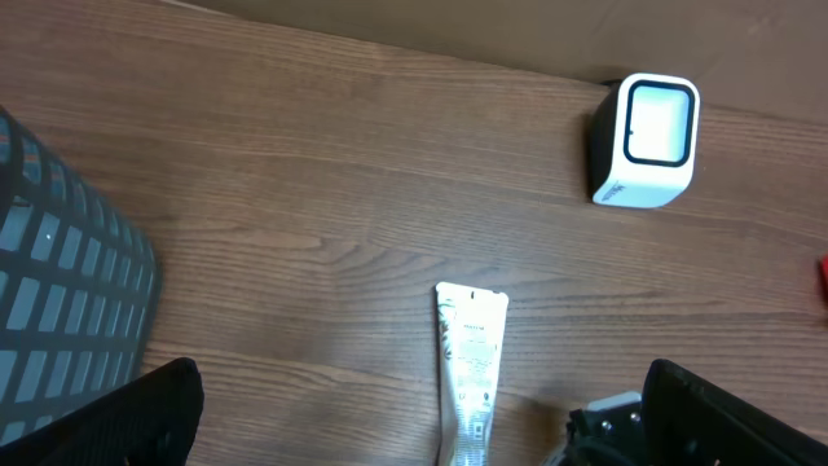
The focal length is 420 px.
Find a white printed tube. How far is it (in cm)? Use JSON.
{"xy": [470, 306], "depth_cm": 41.9}
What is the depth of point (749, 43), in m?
0.448
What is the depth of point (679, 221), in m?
0.486
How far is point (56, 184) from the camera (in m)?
0.237
